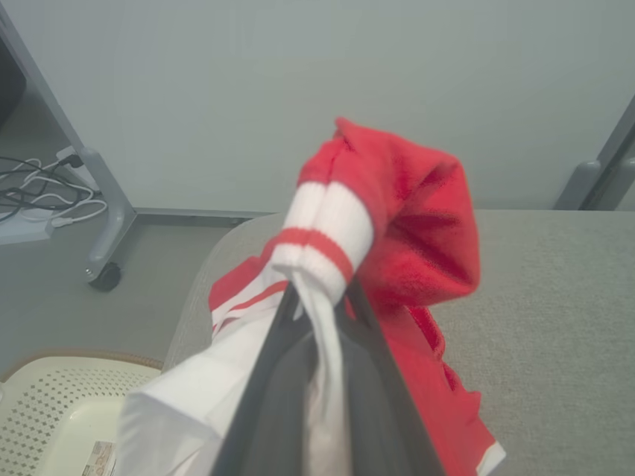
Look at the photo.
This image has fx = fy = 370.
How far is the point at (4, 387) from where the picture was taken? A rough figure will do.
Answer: 55 centimeters.
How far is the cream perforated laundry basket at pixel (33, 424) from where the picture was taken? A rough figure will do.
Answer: 59 centimeters.
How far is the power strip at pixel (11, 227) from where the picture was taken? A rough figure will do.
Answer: 103 centimeters.
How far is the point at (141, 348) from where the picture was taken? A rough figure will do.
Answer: 74 centimeters.
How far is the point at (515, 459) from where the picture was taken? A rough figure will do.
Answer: 22 centimeters.
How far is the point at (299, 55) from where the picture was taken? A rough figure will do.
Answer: 53 centimeters.
